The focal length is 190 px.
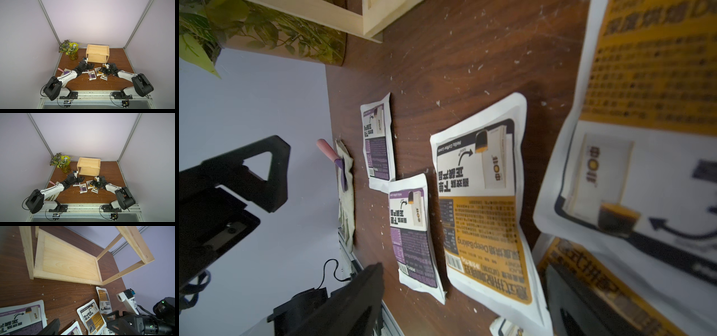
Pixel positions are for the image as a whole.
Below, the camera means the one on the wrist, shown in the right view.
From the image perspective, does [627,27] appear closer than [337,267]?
Yes

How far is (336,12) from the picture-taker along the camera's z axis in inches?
8.16

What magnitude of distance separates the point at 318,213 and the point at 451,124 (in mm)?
679

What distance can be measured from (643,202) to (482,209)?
73mm

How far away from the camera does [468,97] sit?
140 mm

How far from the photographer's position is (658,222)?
0.060 meters

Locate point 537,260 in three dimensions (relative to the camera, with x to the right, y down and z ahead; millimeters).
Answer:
(45, 46, 102)

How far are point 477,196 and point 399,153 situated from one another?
0.147 metres

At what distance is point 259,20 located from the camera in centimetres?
29.5

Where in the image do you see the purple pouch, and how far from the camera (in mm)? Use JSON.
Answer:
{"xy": [414, 233], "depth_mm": 200}

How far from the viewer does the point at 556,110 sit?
9.6cm

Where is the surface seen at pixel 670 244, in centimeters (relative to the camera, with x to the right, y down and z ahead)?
(6.7, 2.2, 5.8)

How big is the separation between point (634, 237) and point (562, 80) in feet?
0.229

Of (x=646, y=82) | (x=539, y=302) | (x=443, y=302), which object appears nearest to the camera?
(x=646, y=82)

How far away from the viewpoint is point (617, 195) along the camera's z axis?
6.8 centimetres

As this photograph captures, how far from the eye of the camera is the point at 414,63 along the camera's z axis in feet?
0.622

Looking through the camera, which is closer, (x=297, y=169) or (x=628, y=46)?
(x=628, y=46)

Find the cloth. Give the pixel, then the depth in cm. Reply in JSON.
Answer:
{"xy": [345, 209], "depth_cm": 48.5}

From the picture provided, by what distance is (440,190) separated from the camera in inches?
5.92

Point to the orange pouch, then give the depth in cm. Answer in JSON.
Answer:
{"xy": [484, 221], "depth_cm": 11.7}
